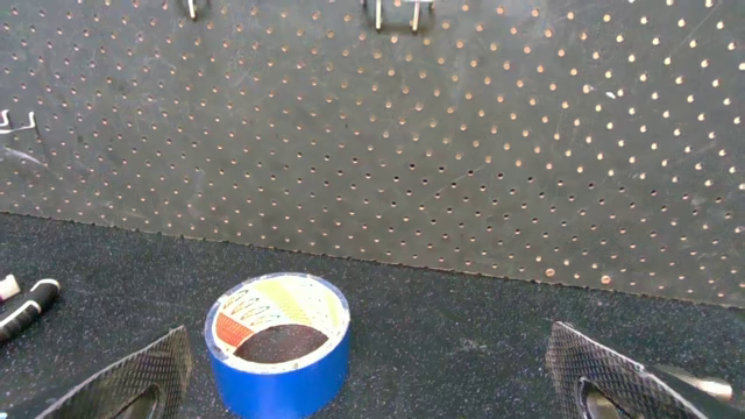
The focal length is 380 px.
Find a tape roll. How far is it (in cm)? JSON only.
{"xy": [277, 319], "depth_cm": 30.0}
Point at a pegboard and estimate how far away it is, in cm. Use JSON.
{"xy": [508, 143], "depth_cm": 31.7}
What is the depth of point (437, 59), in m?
0.30
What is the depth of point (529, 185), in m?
0.33
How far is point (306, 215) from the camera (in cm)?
37.2
